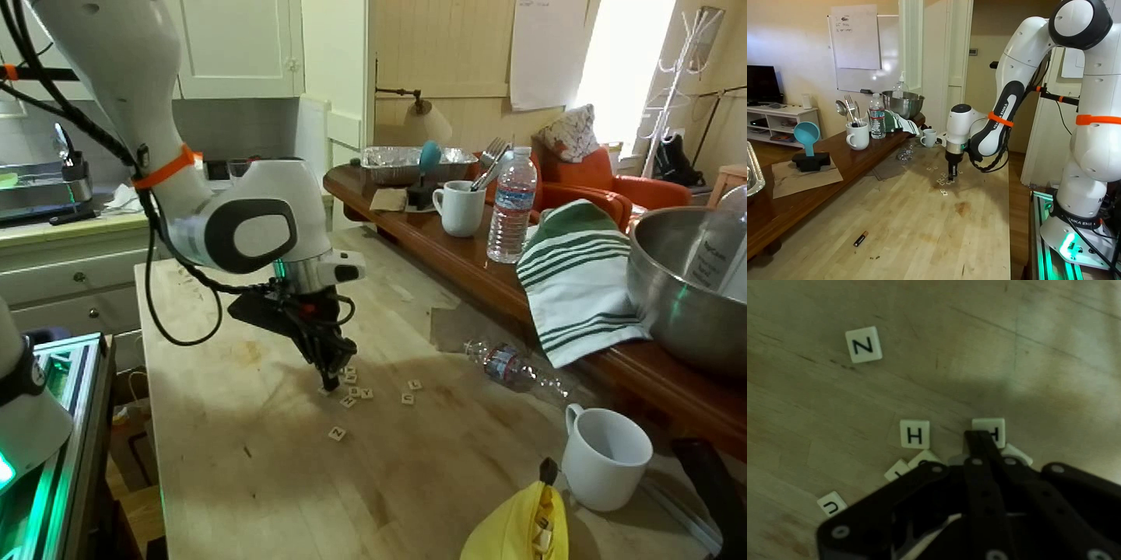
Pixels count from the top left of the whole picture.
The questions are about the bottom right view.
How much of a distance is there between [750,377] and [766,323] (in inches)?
1.62

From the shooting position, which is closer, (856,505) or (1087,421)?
(856,505)

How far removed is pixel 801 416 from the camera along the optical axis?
0.197 meters

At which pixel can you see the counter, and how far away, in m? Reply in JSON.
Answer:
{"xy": [788, 397], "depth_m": 0.194}

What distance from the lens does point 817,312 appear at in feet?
0.553

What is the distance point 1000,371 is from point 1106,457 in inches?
3.09

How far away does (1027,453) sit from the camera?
17.5 cm

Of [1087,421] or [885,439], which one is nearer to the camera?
[1087,421]

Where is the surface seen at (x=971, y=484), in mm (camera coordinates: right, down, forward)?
(13, 23, 102)

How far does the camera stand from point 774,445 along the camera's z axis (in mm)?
211

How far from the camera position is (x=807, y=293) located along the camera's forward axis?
0.166m

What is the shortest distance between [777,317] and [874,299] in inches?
2.59

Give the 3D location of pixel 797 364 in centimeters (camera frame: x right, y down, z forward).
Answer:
(-8.9, -3.6, 18.4)

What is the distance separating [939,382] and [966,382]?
0.016 meters

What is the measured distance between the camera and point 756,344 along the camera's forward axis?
0.605ft

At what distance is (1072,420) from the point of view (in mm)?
163

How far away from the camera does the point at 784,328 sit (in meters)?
0.176

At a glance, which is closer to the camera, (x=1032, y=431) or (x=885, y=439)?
(x=1032, y=431)

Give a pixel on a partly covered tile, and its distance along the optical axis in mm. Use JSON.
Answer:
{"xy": [997, 424], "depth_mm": 171}
